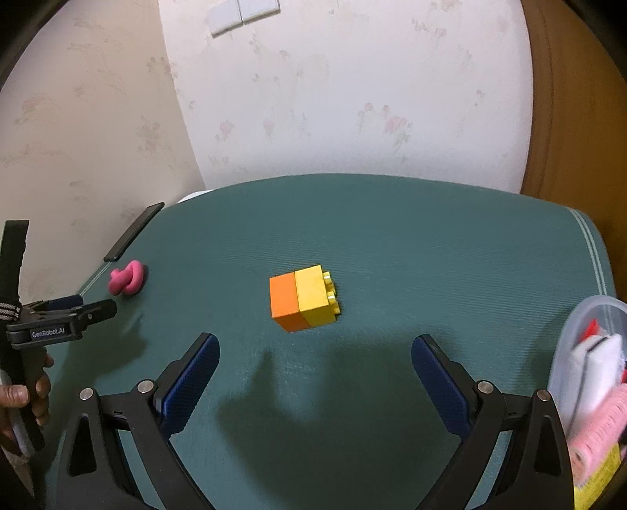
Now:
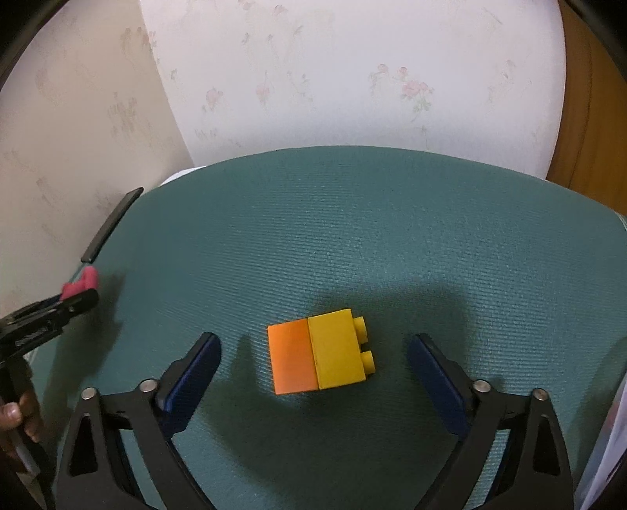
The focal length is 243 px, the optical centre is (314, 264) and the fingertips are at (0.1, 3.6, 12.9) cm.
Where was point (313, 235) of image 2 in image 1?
[310, 245]
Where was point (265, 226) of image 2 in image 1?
[269, 238]
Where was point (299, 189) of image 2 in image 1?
[298, 208]
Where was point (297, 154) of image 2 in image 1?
[296, 180]
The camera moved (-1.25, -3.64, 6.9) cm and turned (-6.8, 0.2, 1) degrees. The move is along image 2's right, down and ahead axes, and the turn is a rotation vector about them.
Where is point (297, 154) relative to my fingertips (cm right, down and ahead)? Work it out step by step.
In image 1: (296, 180)
Lens distortion: small
With the camera's turn undone = (296, 180) rotated by (6.8, -0.2, -1) degrees = (292, 146)
Disparity in y = 146 - 154 = -8 px, too small to triangulate
Depth by eye ≈ 19.6 cm
Right of the camera ≈ -1.5 cm
Down from the camera ≈ -9.6 cm
Offset = (right, down, depth) - fingertips = (-1.5, -9.6, 19.6) - (0.1, 3.6, 12.9) = (-1.6, -13.2, 6.7) cm
Is that point where the fingertips would close? no
